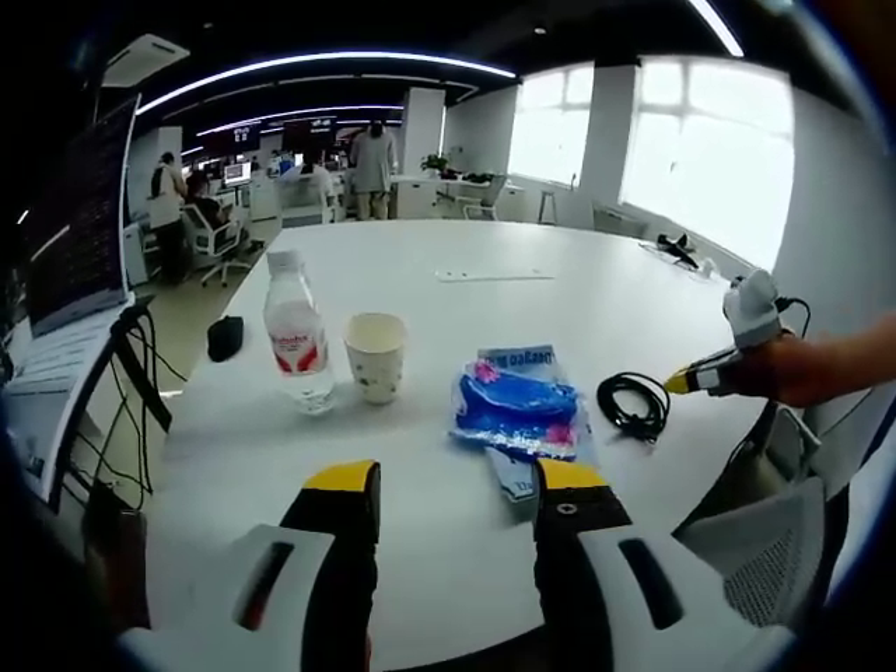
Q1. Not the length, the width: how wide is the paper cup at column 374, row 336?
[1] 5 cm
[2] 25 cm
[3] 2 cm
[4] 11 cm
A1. 1

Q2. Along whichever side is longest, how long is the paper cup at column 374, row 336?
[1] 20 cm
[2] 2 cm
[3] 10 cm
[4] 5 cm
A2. 3

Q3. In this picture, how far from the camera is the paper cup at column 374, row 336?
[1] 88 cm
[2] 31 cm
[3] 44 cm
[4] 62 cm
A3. 2

